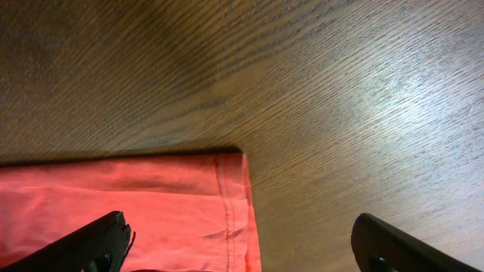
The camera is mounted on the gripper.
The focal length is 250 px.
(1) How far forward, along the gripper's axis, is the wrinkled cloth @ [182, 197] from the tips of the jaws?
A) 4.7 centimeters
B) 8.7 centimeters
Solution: B
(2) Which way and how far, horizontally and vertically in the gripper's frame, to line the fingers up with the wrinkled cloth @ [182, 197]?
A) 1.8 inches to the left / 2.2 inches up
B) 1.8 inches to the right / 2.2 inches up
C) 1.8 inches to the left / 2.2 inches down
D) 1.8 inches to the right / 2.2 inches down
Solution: C
